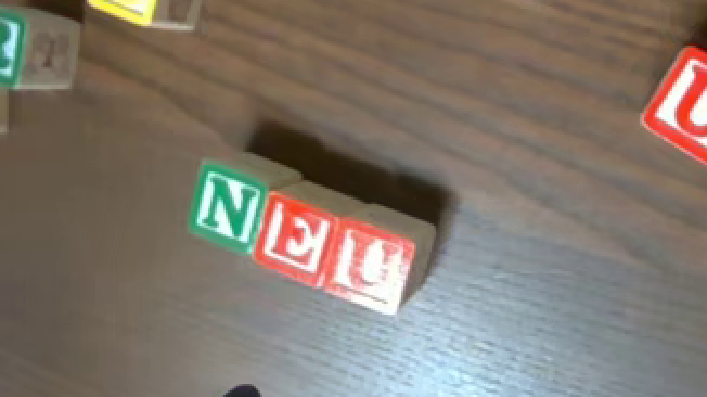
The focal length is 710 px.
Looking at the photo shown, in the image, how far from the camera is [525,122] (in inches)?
10.37

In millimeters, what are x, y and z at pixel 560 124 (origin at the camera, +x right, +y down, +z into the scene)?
(79, -28, 258)

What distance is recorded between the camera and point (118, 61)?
32.8 cm

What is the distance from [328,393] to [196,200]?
0.101 m

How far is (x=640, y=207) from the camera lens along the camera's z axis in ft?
0.824

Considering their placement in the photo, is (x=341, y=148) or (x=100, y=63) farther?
(x=100, y=63)

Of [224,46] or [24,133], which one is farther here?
[24,133]

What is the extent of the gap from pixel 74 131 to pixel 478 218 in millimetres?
189

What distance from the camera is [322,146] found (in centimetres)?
29.7

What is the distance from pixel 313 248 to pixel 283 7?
10.0 cm

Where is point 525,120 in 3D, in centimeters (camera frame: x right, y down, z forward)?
(6.6, -3.0, 26.3)

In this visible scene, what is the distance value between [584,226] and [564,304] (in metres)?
0.032

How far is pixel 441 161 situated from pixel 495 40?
52mm

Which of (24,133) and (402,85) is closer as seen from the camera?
(402,85)

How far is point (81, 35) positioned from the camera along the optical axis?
33.4 cm

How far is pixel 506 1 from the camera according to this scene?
0.259 metres

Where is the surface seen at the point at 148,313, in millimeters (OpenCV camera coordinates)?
(-91, 52, 343)

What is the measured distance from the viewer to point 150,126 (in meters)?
0.327

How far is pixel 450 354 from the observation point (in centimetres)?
29.0

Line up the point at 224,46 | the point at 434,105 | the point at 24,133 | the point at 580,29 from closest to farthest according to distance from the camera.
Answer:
1. the point at 580,29
2. the point at 434,105
3. the point at 224,46
4. the point at 24,133

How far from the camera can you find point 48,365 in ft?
1.215

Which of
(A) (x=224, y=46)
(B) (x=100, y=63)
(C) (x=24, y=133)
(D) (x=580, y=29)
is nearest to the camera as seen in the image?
(D) (x=580, y=29)

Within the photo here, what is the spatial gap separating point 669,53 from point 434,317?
0.457ft
